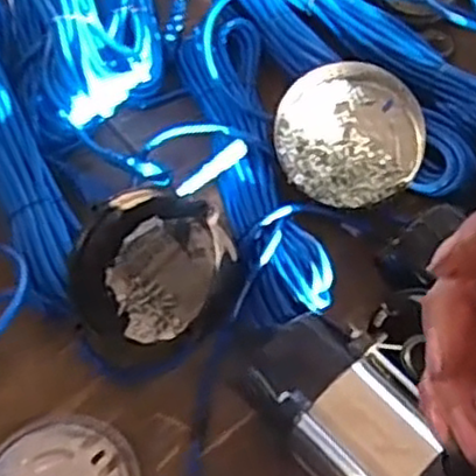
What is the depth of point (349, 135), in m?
0.692
